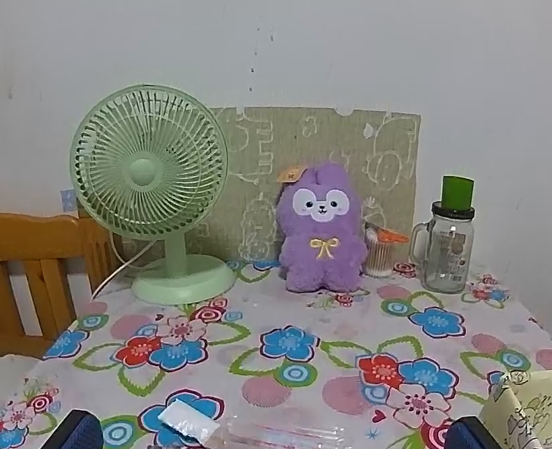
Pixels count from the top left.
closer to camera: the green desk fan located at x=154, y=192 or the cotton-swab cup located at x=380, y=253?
the green desk fan
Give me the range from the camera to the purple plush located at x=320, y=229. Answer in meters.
around 0.654 m
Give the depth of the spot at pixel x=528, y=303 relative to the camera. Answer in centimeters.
around 80.5 cm
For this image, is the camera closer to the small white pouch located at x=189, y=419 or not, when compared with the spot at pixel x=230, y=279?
yep
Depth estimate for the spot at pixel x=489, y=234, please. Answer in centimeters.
around 77.0 cm
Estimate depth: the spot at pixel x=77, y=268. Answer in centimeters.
around 80.0 cm
